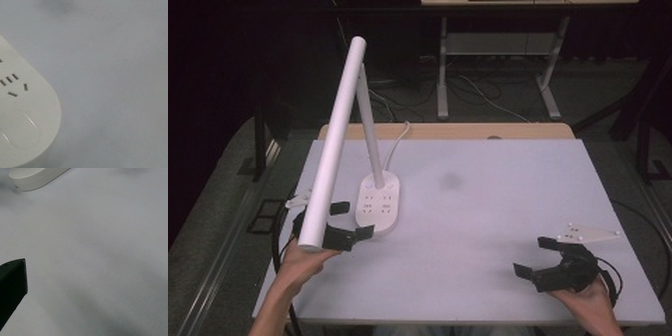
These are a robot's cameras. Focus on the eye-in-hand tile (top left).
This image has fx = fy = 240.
Question: Judge whether the spot at pixel (90, 90) lies more than 20in away from the camera. Return JSON.
Answer: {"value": false}

Question: Judge whether the spot at pixel (157, 110) lies more than 23in away from the camera. Return JSON.
Answer: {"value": false}

Question: which of the spot at pixel (6, 33) and the spot at pixel (62, 6) does the camera see from farther away
Return JSON.
Answer: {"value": "spot at pixel (62, 6)"}

Question: Is the spot at pixel (86, 84) more distant from the camera than 30in? Return JSON.
Answer: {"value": false}

Question: Depth check: is the spot at pixel (31, 146) in front of the spot at pixel (146, 141) from the camera's point of view? Return JSON.
Answer: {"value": true}

Question: How far does the spot at pixel (86, 84) sit from the spot at pixel (31, 146), in inches? Roughly is fine. Return JSON.
Answer: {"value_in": 4}

